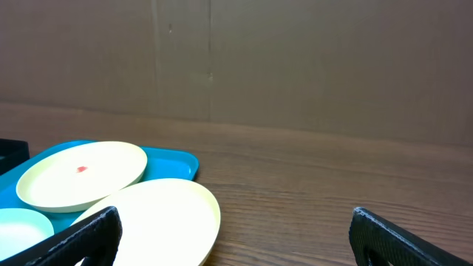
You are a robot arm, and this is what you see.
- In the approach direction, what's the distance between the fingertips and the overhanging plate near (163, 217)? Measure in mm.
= 177
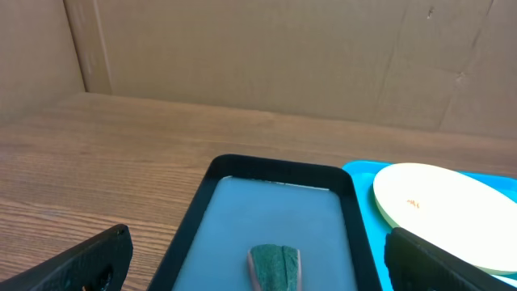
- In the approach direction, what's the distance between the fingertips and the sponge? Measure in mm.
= 94
